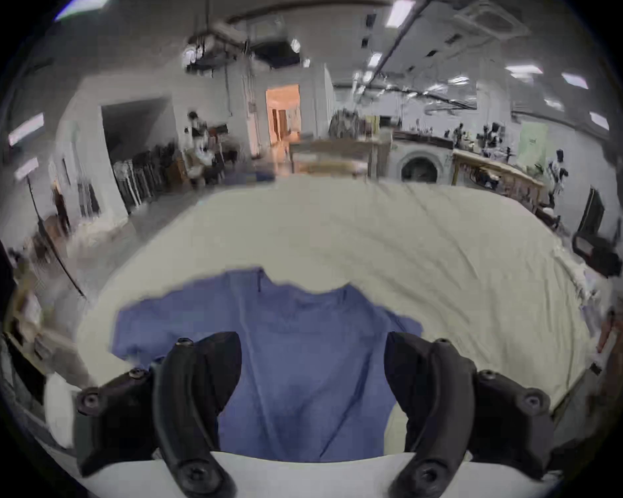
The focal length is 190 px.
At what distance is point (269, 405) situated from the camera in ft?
0.61

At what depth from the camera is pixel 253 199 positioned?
0.70 m

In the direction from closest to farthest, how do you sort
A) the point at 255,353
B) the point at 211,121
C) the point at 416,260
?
the point at 255,353 → the point at 416,260 → the point at 211,121

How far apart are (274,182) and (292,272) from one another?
24.99 inches

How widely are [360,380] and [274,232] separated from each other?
1.303 feet

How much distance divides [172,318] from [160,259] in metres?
0.23

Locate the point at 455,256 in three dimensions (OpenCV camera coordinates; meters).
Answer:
(0.364, 0.020, 0.385)

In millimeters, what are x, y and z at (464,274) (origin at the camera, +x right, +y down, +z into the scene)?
(352, 59, 337)

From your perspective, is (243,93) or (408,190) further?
(243,93)

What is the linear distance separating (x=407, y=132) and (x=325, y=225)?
1286 mm

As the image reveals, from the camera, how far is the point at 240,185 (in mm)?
848

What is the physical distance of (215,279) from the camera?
0.35 metres

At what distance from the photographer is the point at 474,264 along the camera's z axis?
357 millimetres

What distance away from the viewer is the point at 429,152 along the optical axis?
1211 millimetres

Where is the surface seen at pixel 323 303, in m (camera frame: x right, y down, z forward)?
(0.021, 0.093, 0.315)

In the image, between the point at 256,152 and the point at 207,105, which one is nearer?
the point at 207,105

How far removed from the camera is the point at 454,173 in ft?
4.22

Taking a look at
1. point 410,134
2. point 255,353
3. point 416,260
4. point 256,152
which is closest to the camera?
point 255,353

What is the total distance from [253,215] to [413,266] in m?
0.48

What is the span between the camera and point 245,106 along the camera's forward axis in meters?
4.45

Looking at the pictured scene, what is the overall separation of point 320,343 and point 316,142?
1521 millimetres

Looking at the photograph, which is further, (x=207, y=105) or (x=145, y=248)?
(x=207, y=105)

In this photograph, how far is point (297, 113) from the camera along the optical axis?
522.8 centimetres
